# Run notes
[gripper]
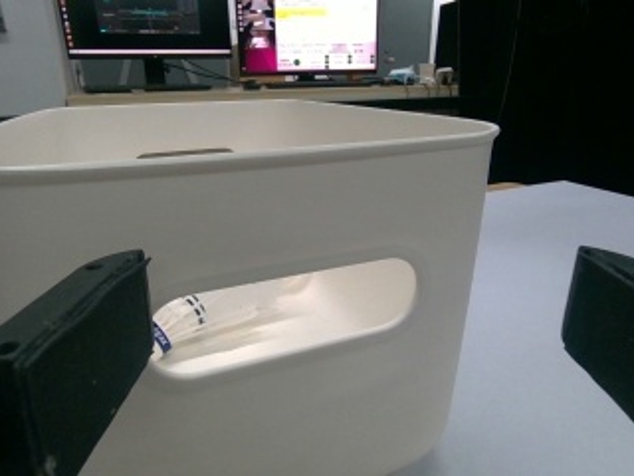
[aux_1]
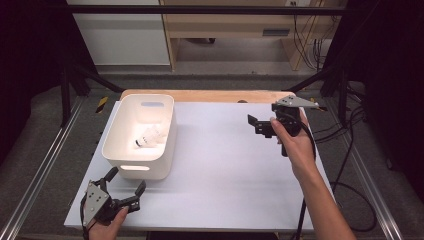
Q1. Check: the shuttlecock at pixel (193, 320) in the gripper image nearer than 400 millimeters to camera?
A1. yes

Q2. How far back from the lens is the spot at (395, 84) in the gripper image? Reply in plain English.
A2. It's 1857 millimeters away.

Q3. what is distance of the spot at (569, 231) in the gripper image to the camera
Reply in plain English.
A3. Somewhere near 483 millimeters.

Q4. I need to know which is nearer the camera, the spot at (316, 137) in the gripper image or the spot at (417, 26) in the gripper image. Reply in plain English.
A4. The spot at (316, 137) in the gripper image is the nearer one.

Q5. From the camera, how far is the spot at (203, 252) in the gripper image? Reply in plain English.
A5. I'd estimate 110 millimeters.

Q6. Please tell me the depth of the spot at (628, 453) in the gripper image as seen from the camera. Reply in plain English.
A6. 201 millimeters or so.

